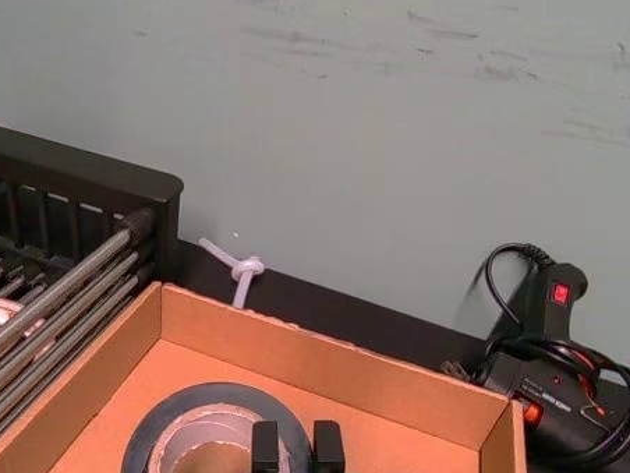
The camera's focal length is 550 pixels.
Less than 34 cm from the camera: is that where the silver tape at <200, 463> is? Yep
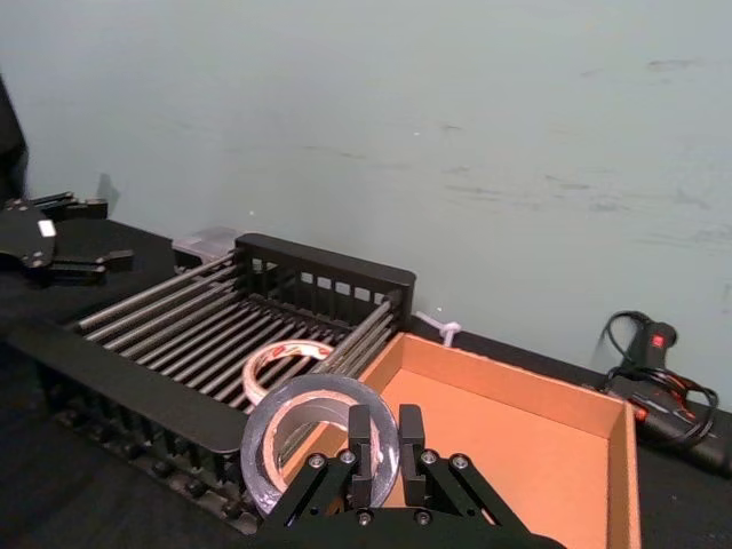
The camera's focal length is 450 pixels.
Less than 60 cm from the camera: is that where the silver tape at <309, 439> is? Yep
